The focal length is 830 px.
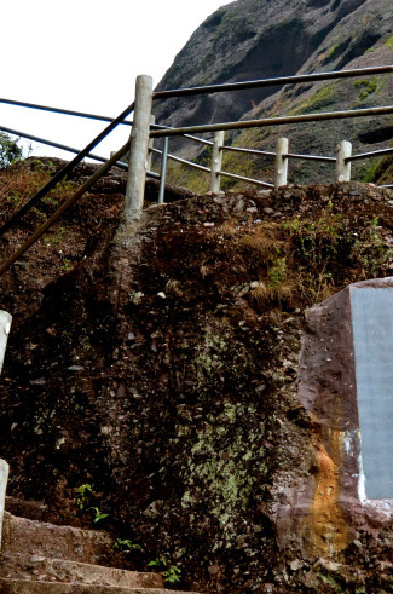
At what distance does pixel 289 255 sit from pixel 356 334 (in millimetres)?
1029

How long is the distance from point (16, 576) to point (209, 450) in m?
1.47

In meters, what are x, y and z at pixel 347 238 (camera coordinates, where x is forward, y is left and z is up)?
(5.69, -1.03, 0.39)

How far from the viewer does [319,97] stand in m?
20.9

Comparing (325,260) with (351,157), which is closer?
(325,260)

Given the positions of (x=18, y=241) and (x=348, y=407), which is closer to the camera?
(x=348, y=407)

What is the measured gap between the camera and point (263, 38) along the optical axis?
1183 inches

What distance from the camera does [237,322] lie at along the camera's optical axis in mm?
5405

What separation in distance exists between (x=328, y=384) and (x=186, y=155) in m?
22.8

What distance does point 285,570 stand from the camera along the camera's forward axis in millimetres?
4223

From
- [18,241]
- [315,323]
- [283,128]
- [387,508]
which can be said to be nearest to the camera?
[387,508]

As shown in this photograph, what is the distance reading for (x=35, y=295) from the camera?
27.0 ft

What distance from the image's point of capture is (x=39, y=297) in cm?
819

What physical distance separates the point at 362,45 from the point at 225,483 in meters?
20.3

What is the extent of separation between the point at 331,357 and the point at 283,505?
0.98m

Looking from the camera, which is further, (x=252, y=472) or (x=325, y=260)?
(x=325, y=260)

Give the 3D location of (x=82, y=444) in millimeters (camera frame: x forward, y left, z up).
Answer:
(5446, 750, -975)

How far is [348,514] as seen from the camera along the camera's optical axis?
4.28 meters

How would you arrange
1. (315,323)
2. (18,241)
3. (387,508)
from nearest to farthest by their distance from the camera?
(387,508), (315,323), (18,241)

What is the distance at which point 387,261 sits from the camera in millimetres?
5533

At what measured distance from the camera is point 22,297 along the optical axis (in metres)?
8.20

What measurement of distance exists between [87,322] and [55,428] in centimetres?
82

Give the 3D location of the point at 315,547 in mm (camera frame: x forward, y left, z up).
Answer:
(4247, -625, -1320)
